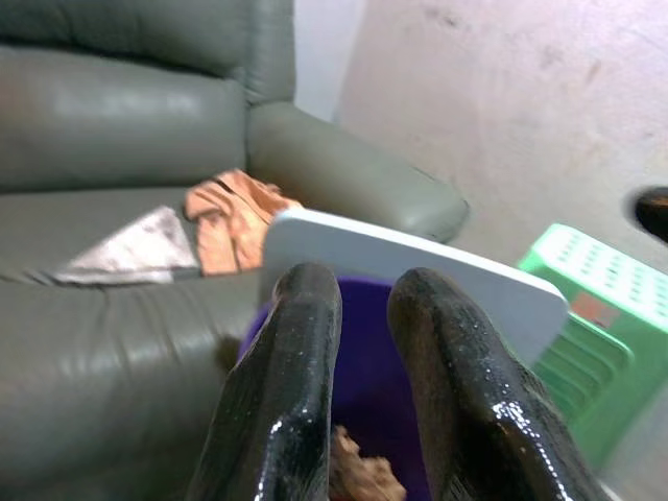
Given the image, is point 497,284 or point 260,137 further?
point 260,137

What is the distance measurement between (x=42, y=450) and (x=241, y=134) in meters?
0.722

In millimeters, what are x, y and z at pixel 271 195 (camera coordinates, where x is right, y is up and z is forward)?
(-133, 108, 849)

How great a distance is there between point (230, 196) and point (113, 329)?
372mm

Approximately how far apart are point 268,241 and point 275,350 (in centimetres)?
41.9

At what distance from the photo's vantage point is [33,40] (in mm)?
794

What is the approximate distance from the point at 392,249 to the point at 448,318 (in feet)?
1.319

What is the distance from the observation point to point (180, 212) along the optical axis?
80.1 centimetres

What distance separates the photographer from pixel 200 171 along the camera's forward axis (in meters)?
0.912

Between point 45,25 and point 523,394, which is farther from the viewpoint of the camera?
point 45,25

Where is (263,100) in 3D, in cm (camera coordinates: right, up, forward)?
(-18.2, 36.1, 102.4)

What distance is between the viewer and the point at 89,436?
470mm

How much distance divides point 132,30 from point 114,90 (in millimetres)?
119

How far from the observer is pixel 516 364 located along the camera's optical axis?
0.063m

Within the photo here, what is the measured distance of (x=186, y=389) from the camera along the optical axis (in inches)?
20.69

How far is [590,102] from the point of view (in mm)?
910

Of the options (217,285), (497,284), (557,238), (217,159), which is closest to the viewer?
(497,284)

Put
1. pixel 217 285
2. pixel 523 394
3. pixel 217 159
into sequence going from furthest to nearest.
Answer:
pixel 217 159
pixel 217 285
pixel 523 394

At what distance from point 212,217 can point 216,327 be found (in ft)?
0.893

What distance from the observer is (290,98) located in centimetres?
109.7

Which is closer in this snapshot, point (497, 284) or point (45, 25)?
point (497, 284)

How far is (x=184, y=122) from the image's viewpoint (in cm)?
87.5

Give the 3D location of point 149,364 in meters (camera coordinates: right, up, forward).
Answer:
(-0.226, -0.139, 0.504)
